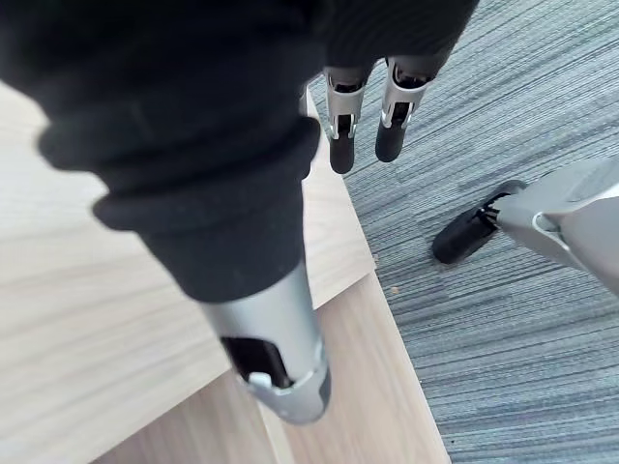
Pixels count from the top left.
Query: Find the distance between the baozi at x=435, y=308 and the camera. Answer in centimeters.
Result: I can't find the baozi in this picture.
